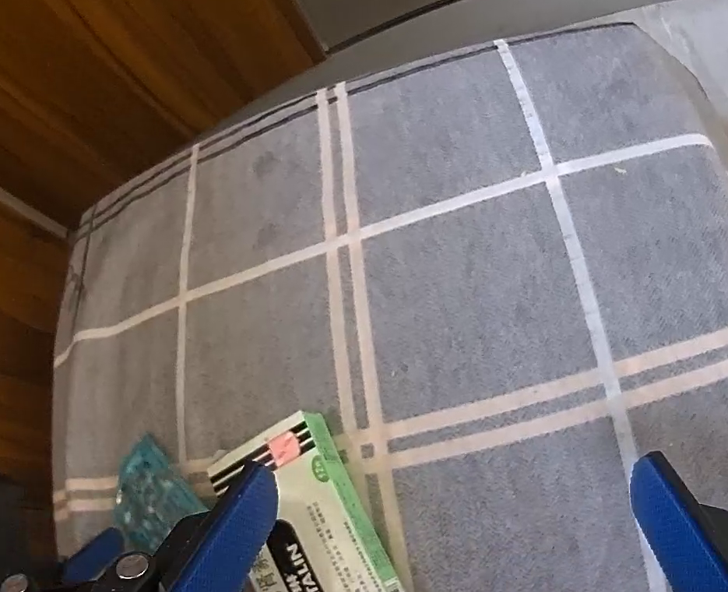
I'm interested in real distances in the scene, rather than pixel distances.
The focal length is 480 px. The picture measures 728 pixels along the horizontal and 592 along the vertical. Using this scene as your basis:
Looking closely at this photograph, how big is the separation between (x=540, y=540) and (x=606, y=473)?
1.65 inches

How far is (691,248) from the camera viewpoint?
0.193m

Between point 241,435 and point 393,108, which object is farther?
point 393,108

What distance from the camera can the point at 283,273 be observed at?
0.284 m

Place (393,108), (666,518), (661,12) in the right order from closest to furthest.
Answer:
(666,518)
(393,108)
(661,12)

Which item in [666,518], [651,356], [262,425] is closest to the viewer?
[666,518]

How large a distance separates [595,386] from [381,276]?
12.3cm

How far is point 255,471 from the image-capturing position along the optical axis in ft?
0.353

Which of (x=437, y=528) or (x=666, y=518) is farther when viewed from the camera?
(x=437, y=528)

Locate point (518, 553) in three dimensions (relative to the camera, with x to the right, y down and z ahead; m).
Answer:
(0.064, 0.113, 0.181)

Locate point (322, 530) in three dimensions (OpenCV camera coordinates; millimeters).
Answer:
(-23, 107, 204)

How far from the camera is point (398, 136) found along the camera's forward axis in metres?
0.285

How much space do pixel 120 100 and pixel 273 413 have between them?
45.7 cm

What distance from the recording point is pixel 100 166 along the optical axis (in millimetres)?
566

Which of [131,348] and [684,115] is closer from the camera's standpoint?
[684,115]

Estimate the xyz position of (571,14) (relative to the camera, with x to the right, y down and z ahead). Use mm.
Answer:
(265, -401, 538)

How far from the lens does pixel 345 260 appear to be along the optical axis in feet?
0.884

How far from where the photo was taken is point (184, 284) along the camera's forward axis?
0.315 meters

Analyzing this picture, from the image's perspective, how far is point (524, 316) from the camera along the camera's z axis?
218mm

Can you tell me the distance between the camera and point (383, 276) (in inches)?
10.11

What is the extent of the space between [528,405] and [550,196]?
10.9cm

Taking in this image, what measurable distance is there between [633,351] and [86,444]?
358mm

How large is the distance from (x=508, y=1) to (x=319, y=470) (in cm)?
58.1
